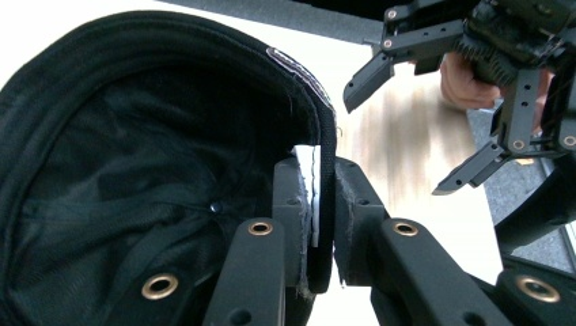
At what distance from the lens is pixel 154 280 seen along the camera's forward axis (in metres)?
0.057

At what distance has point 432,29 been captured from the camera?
18.8cm

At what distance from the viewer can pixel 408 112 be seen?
27.6 centimetres

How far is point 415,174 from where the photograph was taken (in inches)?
9.50

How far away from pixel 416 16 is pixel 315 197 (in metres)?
0.168

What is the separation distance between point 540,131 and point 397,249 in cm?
15.9

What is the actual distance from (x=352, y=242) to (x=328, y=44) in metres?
0.276

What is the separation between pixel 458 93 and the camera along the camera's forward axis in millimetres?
224

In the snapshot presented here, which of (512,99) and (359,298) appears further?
(359,298)

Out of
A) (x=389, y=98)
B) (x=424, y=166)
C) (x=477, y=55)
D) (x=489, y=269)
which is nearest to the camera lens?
(x=477, y=55)

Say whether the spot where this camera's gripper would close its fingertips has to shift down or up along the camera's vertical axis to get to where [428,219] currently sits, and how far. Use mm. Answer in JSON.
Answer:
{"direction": "down", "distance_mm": 35}

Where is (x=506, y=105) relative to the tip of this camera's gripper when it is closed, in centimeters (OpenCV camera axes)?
(11.5, -4.1, 5.4)

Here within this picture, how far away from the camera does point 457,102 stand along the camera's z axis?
23.4cm

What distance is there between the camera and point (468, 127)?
0.277 metres

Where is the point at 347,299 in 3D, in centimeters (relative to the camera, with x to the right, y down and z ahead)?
(3.7, 8.6, 18.5)

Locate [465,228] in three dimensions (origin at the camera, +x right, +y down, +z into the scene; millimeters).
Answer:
(134, 50, 222)

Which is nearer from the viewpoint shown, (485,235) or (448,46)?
(448,46)

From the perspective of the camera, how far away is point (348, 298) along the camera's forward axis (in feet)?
0.608

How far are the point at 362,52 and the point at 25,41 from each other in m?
0.312

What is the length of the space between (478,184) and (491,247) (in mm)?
87

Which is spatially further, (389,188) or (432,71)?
(389,188)

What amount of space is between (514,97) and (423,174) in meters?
0.094

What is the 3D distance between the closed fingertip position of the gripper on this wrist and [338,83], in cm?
19.4

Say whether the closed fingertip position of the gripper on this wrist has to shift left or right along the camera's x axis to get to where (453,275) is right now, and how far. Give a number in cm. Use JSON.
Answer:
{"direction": "right", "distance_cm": 2.2}

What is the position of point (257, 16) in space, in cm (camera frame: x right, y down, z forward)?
(-12.0, -57.0, 114.5)

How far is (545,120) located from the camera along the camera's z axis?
0.529ft

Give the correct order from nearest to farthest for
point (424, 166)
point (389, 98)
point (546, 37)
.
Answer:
point (546, 37) → point (424, 166) → point (389, 98)
